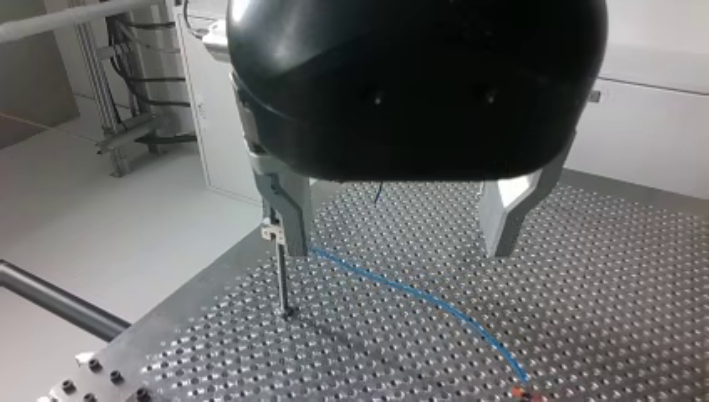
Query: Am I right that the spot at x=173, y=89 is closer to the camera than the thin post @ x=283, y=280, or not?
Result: no
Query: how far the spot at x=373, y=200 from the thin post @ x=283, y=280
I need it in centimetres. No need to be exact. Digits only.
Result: 27
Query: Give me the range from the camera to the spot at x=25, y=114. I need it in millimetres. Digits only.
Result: 2550
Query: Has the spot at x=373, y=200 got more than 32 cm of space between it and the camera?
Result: yes
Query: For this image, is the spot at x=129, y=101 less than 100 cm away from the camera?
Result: no
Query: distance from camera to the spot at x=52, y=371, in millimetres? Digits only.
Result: 1424
